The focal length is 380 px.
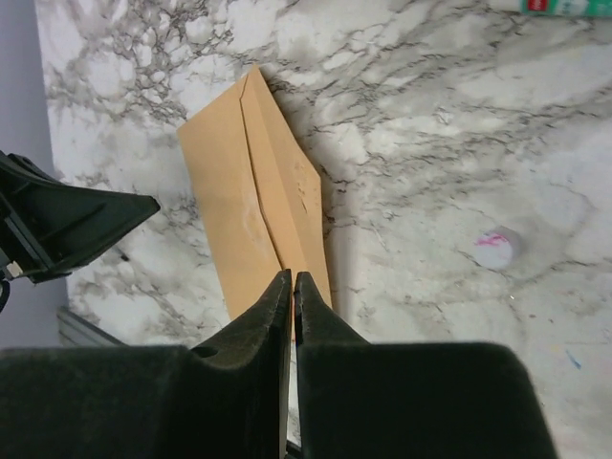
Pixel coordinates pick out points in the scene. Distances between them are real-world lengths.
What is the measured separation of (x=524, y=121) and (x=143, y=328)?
47.0 centimetres

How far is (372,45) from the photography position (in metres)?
0.239

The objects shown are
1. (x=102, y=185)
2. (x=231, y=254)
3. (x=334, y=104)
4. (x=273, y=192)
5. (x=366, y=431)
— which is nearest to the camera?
(x=366, y=431)

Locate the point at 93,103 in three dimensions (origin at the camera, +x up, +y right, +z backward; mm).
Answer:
(166, -280, -481)

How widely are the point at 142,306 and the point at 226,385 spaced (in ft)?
1.575

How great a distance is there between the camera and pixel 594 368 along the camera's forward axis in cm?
19.0

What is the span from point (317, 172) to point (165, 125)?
202mm

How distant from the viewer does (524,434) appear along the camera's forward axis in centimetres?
2.9

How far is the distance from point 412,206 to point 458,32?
0.101 metres

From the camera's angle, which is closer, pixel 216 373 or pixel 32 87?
pixel 216 373

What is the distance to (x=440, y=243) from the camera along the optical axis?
23.0cm

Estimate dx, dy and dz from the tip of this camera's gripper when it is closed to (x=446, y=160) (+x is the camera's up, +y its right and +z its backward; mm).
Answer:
(62, 87, -72)

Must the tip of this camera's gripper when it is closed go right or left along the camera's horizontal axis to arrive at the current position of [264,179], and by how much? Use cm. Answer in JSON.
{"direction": "left", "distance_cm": 3.1}

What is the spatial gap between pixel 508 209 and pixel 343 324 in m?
0.154

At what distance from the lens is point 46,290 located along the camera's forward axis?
65.0cm

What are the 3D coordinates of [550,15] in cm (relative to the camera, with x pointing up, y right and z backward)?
(10.6, 11.8, -18.1)

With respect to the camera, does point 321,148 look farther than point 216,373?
Yes

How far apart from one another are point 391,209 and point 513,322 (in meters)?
0.097

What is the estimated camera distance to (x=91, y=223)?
27.9 cm

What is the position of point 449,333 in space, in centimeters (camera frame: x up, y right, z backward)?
(-6.3, 8.8, -23.4)

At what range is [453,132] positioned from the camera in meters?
0.216

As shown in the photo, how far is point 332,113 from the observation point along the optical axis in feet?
0.867

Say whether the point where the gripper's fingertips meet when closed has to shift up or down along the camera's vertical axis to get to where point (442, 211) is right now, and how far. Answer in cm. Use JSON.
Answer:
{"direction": "up", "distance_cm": 3.2}

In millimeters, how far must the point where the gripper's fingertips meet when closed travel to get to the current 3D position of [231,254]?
209

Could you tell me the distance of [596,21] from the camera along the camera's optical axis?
17.1 centimetres

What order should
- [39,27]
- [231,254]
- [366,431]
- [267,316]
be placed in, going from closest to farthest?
1. [366,431]
2. [267,316]
3. [231,254]
4. [39,27]

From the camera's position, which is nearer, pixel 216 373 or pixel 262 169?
pixel 216 373
